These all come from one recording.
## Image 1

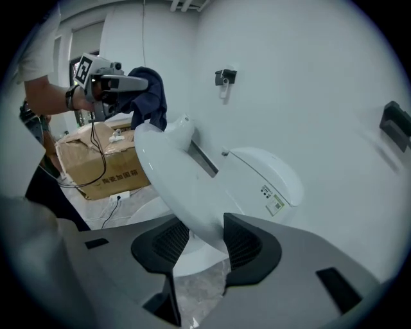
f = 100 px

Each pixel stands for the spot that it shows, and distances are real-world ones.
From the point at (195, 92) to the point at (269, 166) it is 148.4 centimetres.
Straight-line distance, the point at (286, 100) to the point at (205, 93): 95.6 centimetres.
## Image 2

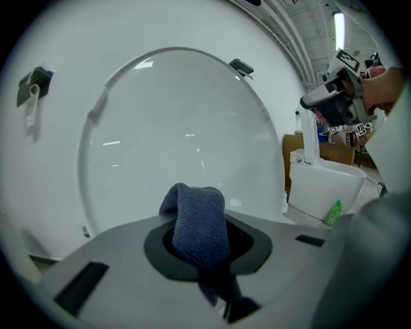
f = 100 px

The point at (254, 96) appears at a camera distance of 18.7 centimetres.
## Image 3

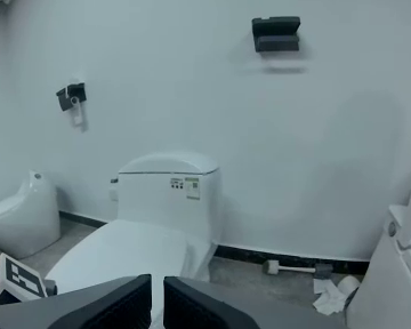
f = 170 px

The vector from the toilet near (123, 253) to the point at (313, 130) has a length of 81.2 centimetres.
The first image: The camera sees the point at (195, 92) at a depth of 124.4 centimetres.
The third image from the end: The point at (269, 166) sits 32.0 centimetres from the camera.
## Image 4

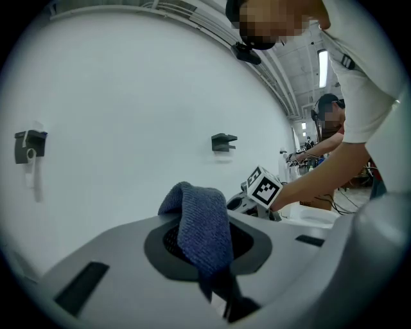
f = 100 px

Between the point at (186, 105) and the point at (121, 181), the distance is 54.0 centimetres.
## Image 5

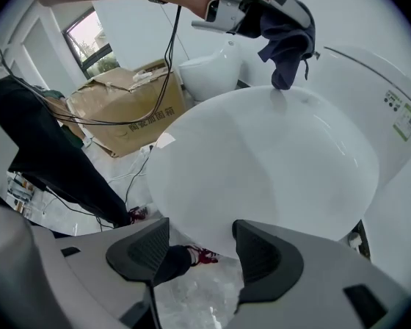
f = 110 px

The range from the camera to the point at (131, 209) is 44.9 centimetres.
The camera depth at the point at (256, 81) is 93.6 centimetres.
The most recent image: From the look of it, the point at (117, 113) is 54.6 centimetres from the camera.
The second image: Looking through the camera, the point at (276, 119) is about 84.5 centimetres away.
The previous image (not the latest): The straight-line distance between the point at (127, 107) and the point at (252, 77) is 186.2 centimetres.
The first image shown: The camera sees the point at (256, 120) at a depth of 59.4 centimetres.
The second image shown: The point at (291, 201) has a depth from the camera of 69.6 centimetres.
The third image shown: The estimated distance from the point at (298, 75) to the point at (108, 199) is 125.5 centimetres.
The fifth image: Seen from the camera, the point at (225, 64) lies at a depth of 79.5 centimetres.
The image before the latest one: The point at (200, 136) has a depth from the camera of 59.2 centimetres.
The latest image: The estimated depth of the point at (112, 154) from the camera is 74.8 centimetres.
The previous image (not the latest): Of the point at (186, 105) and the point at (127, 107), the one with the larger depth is the point at (186, 105).
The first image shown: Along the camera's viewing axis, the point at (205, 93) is 103.5 centimetres out.
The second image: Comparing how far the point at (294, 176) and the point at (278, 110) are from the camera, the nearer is the point at (294, 176).
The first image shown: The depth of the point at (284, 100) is 38.8 centimetres.
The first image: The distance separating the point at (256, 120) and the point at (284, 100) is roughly 22.9 centimetres.
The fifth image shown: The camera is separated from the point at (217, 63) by 79.1 centimetres.
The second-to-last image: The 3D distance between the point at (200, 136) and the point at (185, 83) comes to 38.0 centimetres.
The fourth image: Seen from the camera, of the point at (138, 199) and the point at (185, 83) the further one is the point at (185, 83).
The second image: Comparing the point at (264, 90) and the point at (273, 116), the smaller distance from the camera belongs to the point at (264, 90).
